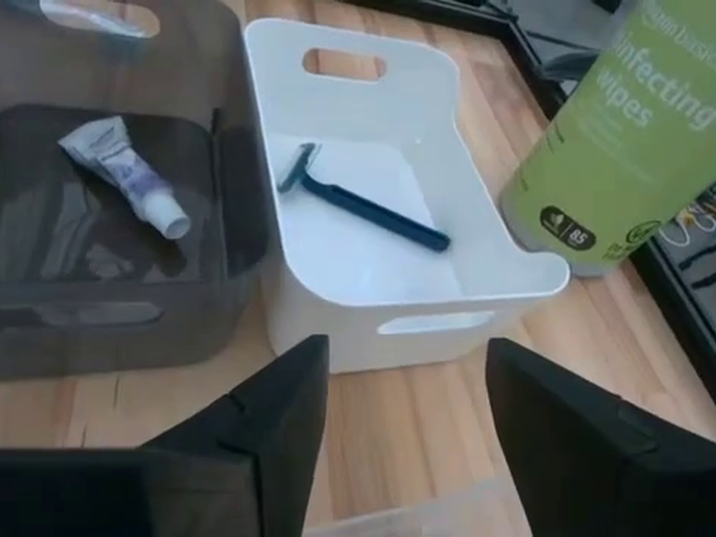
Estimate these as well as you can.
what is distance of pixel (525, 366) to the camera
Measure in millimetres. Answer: Around 87 millimetres
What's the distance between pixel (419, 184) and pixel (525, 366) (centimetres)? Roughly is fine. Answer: Around 27 centimetres
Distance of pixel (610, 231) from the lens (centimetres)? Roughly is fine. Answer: Around 31 centimetres
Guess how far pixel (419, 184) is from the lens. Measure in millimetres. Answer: Around 344 millimetres
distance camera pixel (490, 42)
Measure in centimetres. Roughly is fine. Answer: Around 54 centimetres
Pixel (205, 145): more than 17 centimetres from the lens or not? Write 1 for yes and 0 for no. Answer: 1
